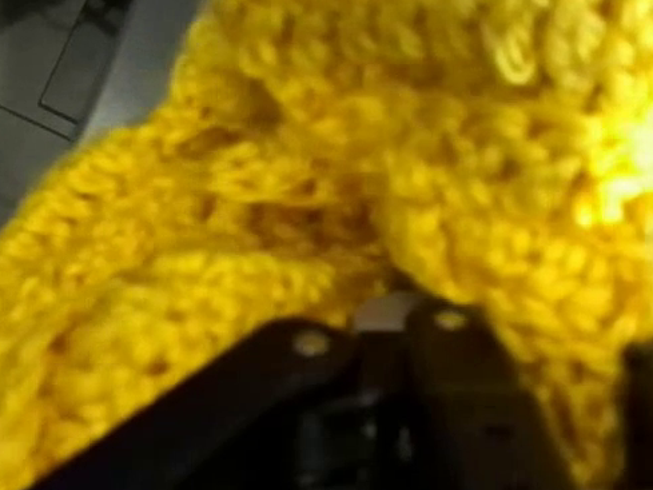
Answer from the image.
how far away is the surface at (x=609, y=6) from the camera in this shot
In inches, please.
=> 4.7 in
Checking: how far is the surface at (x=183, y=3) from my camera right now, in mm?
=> 181 mm
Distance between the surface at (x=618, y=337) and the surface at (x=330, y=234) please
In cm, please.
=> 4.2 cm
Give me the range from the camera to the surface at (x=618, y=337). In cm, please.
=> 12.6 cm
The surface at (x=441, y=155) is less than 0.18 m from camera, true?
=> yes
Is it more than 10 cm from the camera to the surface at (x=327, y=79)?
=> yes
